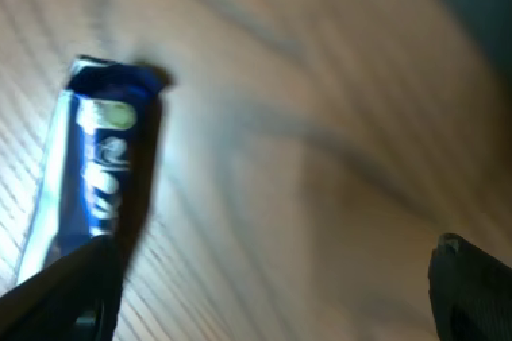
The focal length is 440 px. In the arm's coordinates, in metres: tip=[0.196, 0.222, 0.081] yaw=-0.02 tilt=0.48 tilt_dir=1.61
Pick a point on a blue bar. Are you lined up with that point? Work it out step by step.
Blue bar: at (99, 186)
Where the gripper would land: (277, 201)
Error right in the image ≈ -0.069 m
Error up in the image ≈ 0.009 m
Image right, in the arm's axes = (cos(yaw), sin(yaw)) = (cos(-0.02), sin(-0.02)) = (1.000, -0.020)
Image up, in the arm's axes = (-sin(yaw), cos(yaw)) = (0.020, 1.000)
Move = error right × image right + error up × image up = -0.069 × (1.000, -0.020) + 0.009 × (0.020, 1.000) = (-0.069, 0.010) m
New position = tip + move = (0.196, 0.222) + (-0.069, 0.010) = (0.127, 0.232) m
Length of the move = √((-0.069)² + 0.010²) = 0.070 m
Lined up (within 0.02 m)? 0.070 ≥ 0.02, so no
